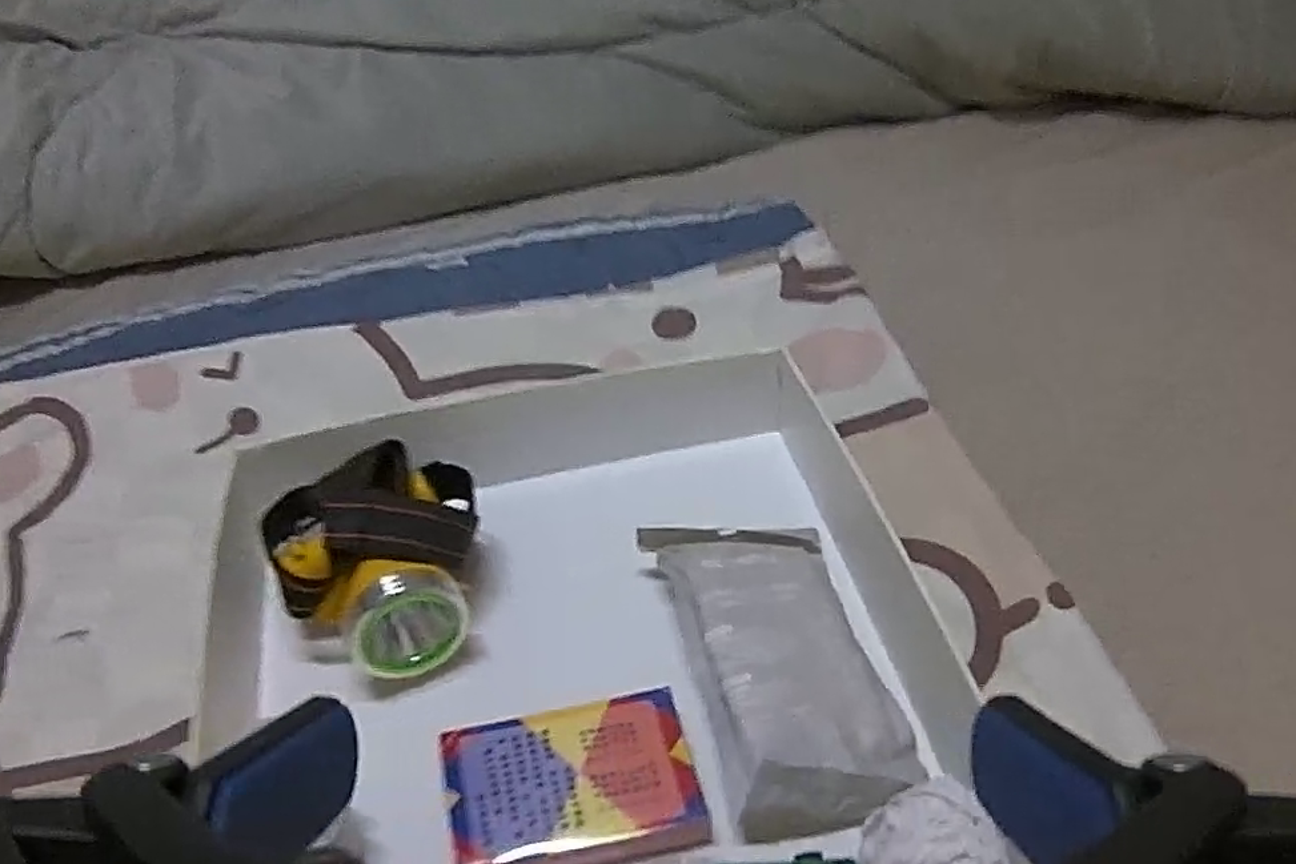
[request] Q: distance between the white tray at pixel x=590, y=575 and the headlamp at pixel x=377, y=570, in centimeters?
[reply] My estimate is 10.2 centimeters.
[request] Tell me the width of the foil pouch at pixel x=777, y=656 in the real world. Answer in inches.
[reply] 2.6 inches
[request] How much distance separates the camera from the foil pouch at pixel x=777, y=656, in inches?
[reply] About 14.7 inches.
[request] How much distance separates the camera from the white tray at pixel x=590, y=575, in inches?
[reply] 17.3 inches, roughly.
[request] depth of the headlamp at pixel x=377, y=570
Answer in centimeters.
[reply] I'd estimate 37.5 centimeters.
